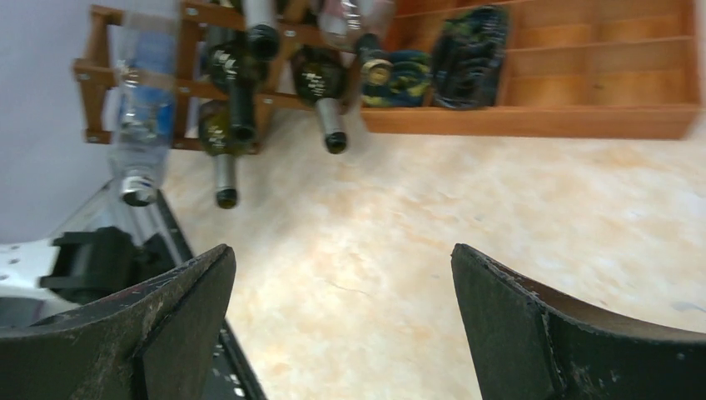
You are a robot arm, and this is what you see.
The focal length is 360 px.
By my estimate, the wine rack seen at column 92, row 82 is 41.3 cm from the camera.
The range from the camera to pixel column 340, row 162 is 50.5 cm.
Between pixel column 494, row 91 and pixel column 212, row 239, the one more in the foreground is pixel column 494, row 91.
The real-world distance between pixel column 599, row 362 and the wine rack seen at column 92, row 82 is approximately 52.0 cm.
The camera is separated from pixel column 393, row 339 by 37.7 cm.
Pixel column 599, row 362 appears at a camera distance of 6.2 cm.
Pixel column 332, row 363 is at a depth of 39.0 cm.
Pixel column 627, row 154 appears at a camera distance of 37.0 cm.
